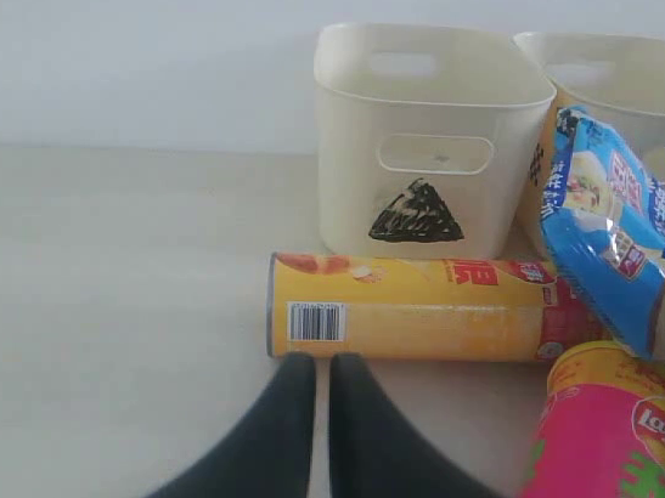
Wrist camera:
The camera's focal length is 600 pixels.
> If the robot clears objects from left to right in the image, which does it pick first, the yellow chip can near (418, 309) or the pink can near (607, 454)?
the yellow chip can
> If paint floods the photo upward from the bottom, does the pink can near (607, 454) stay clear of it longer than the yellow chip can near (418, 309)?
no
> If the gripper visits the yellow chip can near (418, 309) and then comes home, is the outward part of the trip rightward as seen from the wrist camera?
yes
